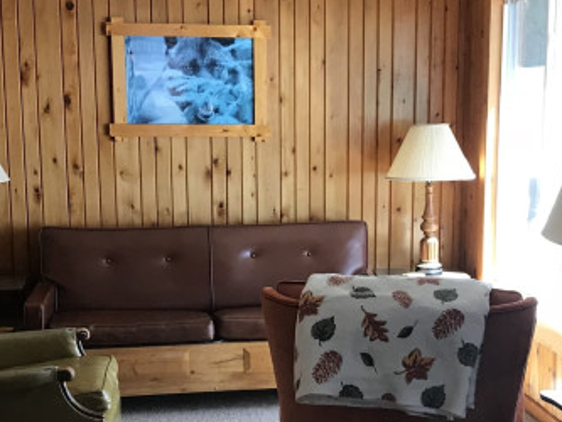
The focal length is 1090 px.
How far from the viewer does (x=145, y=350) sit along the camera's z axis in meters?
5.12

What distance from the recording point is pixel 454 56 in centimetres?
601

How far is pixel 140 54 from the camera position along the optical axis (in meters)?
5.75

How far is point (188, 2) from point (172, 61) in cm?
31

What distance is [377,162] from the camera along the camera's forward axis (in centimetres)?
602

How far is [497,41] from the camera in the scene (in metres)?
5.59

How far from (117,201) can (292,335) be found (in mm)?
2780

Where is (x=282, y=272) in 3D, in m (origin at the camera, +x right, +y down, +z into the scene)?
(0.01, 0.32, 5.67)

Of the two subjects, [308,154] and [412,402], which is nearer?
[412,402]

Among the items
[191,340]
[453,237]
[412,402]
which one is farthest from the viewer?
[453,237]

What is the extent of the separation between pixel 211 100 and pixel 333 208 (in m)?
0.88

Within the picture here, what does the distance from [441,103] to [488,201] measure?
66 centimetres

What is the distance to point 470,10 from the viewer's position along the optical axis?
233 inches

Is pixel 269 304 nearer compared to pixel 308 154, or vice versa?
pixel 269 304

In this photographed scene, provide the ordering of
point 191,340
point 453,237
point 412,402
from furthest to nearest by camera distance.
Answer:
point 453,237, point 191,340, point 412,402

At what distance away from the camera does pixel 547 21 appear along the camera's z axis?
504cm

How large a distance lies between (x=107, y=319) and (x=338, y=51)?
1912mm

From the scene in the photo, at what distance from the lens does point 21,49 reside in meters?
5.67

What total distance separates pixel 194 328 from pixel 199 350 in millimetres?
107

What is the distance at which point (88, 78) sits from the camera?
5734mm

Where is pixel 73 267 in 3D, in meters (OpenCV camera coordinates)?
(-1.03, 0.29, 5.51)

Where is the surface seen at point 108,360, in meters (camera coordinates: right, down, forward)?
(-0.72, 0.62, 4.57)

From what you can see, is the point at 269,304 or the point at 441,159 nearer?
the point at 269,304
